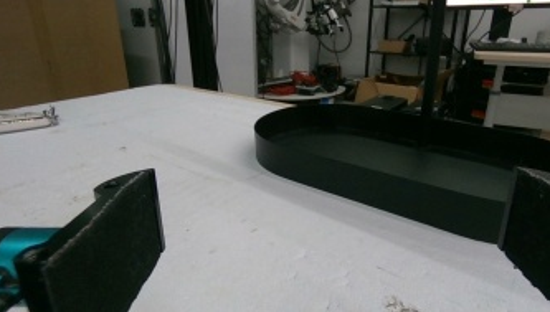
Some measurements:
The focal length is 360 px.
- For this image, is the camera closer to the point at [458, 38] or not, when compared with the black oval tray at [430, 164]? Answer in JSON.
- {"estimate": false}
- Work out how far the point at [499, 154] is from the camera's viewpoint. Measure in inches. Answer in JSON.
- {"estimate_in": 12.9}
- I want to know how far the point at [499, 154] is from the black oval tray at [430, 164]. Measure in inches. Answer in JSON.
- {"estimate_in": 2.6}
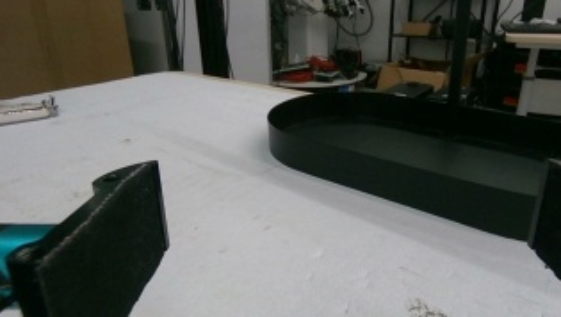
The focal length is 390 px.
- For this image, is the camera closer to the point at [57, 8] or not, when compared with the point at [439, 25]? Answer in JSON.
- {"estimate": true}
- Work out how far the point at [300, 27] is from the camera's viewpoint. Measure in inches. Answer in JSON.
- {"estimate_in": 127.5}
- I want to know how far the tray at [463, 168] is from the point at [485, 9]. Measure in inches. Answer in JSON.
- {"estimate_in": 109.7}
